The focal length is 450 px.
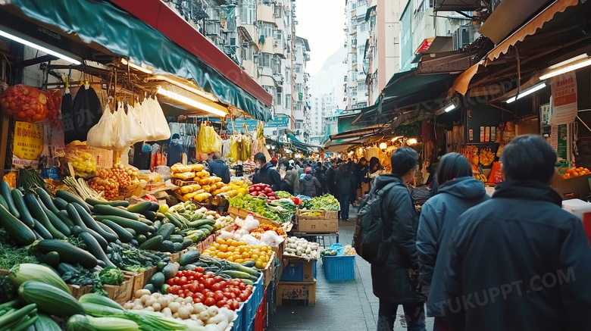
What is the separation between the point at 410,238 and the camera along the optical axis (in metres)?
4.00

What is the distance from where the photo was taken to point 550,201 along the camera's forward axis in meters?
2.29

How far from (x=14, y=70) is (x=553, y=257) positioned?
5457mm

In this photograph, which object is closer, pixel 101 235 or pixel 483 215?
pixel 483 215

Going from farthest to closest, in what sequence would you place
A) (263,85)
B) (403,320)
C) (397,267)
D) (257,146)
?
(263,85) → (257,146) → (403,320) → (397,267)

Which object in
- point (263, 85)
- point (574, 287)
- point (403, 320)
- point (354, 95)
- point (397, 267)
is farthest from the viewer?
point (354, 95)

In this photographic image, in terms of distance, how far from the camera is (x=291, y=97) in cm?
6781

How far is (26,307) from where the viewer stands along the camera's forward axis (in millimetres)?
2494

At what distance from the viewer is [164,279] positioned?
163 inches

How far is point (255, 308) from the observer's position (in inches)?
177

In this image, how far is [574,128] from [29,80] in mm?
7845

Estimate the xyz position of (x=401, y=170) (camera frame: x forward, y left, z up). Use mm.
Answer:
(4242, -1001, -43)

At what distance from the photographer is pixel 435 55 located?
6.88 meters

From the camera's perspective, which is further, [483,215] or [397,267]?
[397,267]

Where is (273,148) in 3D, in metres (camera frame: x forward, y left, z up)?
(29.11, 1.44, 1.08)

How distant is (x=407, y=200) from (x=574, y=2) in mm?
2005

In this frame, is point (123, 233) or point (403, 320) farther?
point (403, 320)

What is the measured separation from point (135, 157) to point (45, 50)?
196 inches

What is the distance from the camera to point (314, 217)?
340 inches

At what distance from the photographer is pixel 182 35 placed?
440cm

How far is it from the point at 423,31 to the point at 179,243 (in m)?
15.7

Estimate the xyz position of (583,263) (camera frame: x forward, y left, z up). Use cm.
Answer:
(212, -135, -46)

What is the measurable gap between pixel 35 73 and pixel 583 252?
584 centimetres
